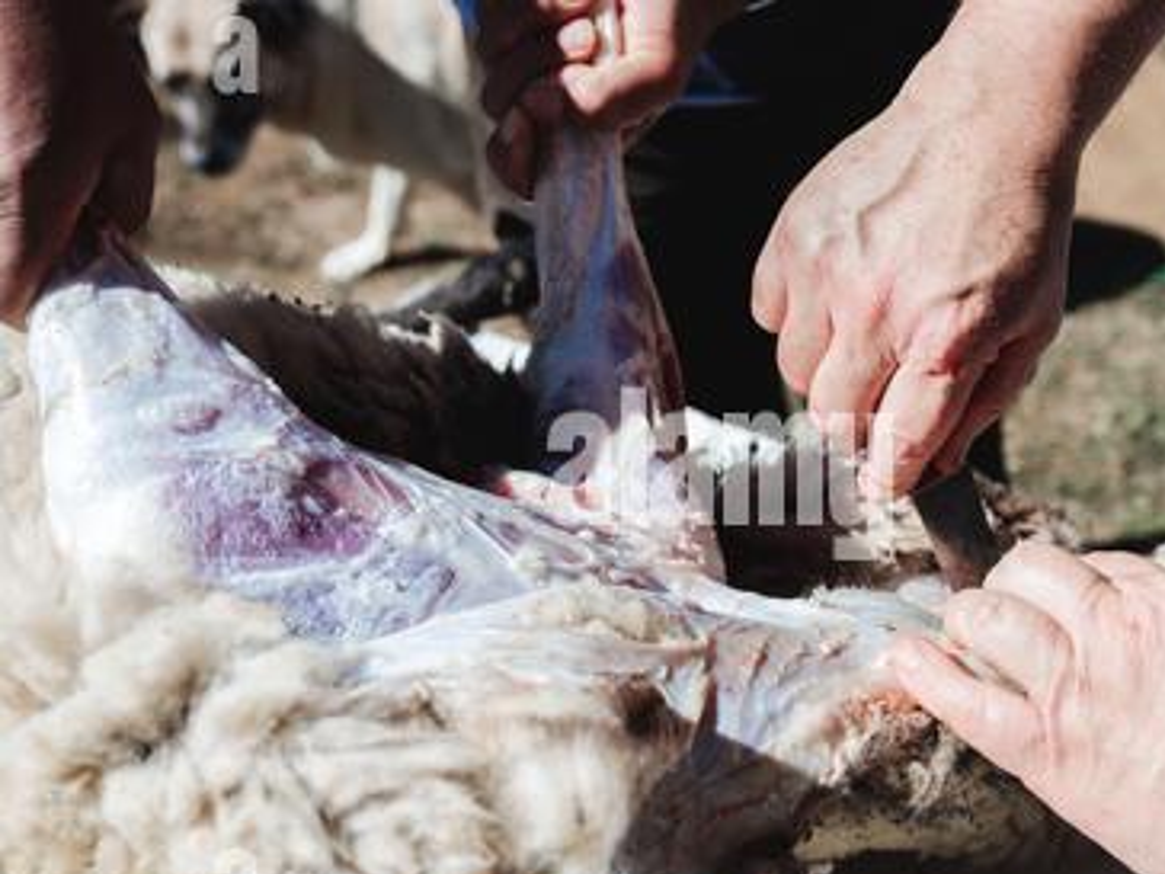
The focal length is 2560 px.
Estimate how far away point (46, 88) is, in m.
0.994
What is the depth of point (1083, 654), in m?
0.942
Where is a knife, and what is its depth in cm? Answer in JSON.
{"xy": [958, 529], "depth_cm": 109.8}
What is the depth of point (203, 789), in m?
0.894
